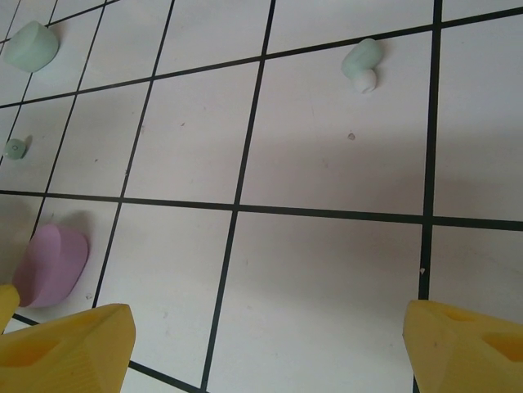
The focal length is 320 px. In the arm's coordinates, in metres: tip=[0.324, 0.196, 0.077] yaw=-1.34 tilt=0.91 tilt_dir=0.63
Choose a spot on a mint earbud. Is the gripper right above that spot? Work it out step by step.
Mint earbud: pixel (363, 65)
Where the gripper would land: (331, 317)
Offset right in the image ≈ 0.031 m
Offset up in the image ≈ 0.120 m
Image right, in the arm's axes = (cos(yaw), sin(yaw)) = (cos(-1.34), sin(-1.34)) = (0.229, -0.973)
Image up, in the arm's axes = (-sin(yaw), cos(yaw)) = (0.973, 0.229)
Move = offset right * image right + offset up * image up = 0.031 * (0.229, -0.973) + 0.120 * (0.973, 0.229) = (0.124, -0.003) m
New position = tip + move = (0.324, 0.196) + (0.124, -0.003) = (0.448, 0.193) m
Distance to move = sqrt(0.124^2 + (-0.003)^2) = 0.124 m
Lined up (within 0.02 m)? 0.124 >= 0.02, so no
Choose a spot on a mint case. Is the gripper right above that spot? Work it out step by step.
Mint case: pixel (33, 42)
Where the gripper would land: (331, 317)
Offset right in the image ≈ -0.271 m
Offset up in the image ≈ 0.262 m
Image right, in the arm's axes = (cos(yaw), sin(yaw)) = (cos(-1.34), sin(-1.34)) = (0.229, -0.973)
Image up, in the arm's axes = (-sin(yaw), cos(yaw)) = (0.973, 0.229)
Move = offset right * image right + offset up * image up = -0.271 * (0.229, -0.973) + 0.262 * (0.973, 0.229) = (0.193, 0.324) m
New position = tip + move = (0.324, 0.196) + (0.193, 0.324) = (0.517, 0.520) m
Distance to move = sqrt(0.193^2 + 0.324^2) = 0.377 m
Lined up (within 0.02 m)? 0.377 >= 0.02, so no
